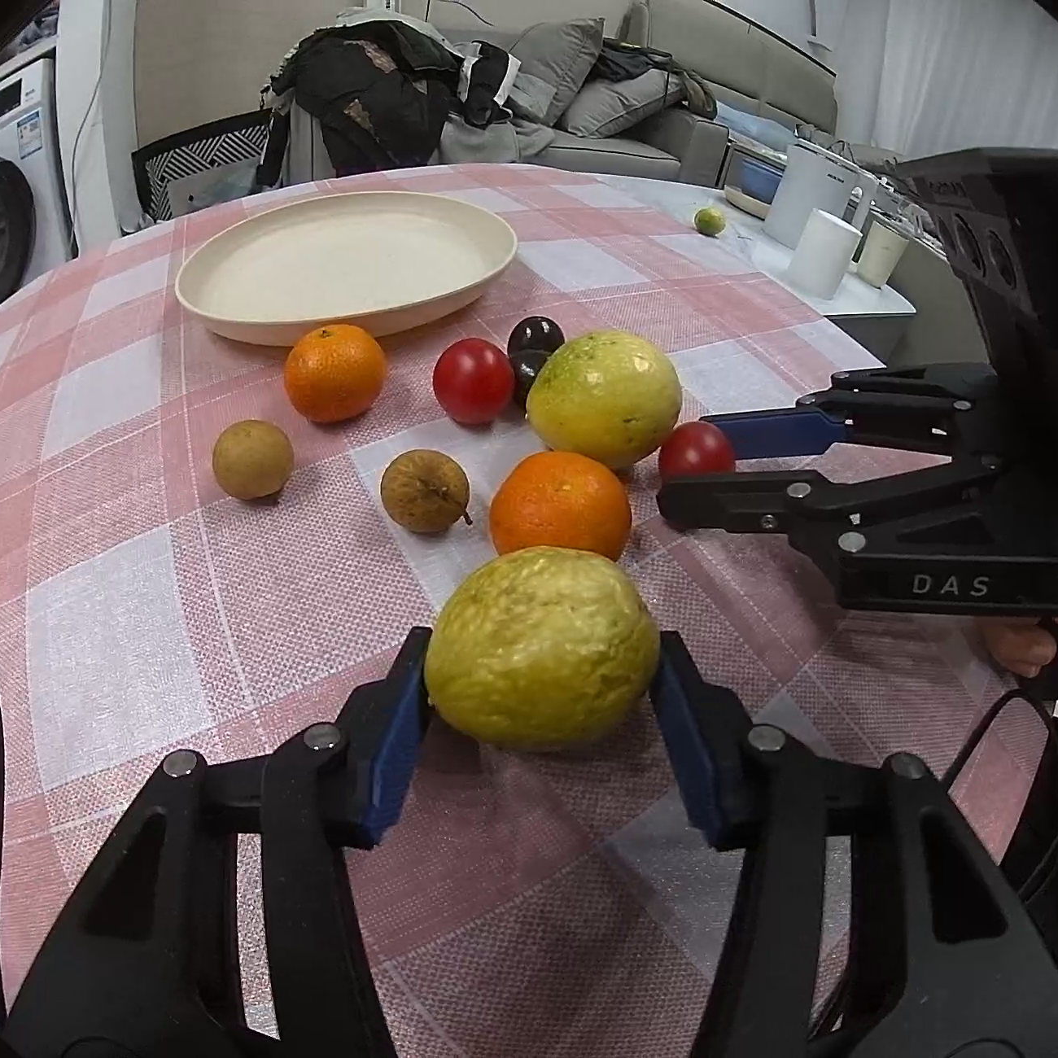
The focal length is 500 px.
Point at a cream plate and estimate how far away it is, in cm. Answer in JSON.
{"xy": [387, 262], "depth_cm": 26.1}
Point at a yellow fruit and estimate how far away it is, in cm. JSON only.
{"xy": [541, 652], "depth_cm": 9.4}
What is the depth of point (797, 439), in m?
0.180
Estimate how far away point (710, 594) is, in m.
0.158
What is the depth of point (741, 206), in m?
0.848
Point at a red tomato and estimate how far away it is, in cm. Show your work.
Pixel: (474, 373)
Edges: (443, 351), (502, 410)
Size in pixels = √((502 - 443)² + (410 - 351)²) = 83 px
Physical size ≈ 3.0 cm
Distance from the camera = focal length × physical size / size in pixels = 500 × 3.0 / 83 = 18.1 cm
